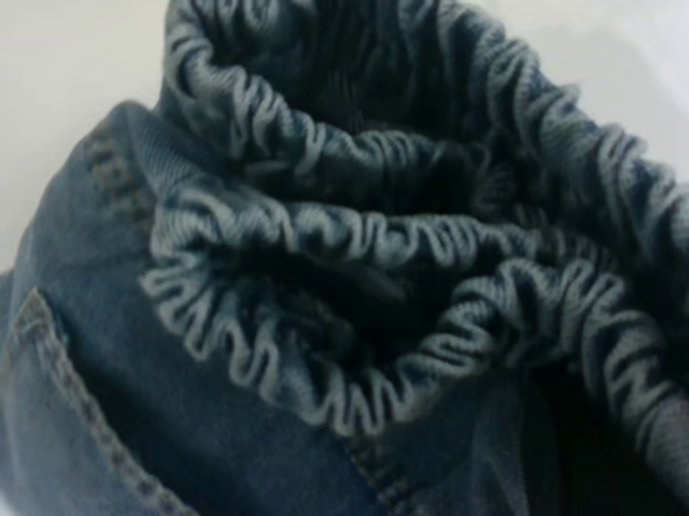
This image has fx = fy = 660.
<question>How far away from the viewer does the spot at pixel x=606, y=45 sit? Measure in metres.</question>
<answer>~0.431 m</answer>
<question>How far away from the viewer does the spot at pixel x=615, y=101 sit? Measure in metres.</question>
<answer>~0.418 m</answer>
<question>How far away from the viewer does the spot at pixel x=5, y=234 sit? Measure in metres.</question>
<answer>~0.276 m</answer>
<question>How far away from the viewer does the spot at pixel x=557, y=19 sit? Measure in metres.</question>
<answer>~0.426 m</answer>
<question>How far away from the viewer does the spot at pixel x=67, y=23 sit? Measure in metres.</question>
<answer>~0.323 m</answer>
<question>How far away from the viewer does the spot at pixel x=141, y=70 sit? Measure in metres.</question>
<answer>~0.325 m</answer>
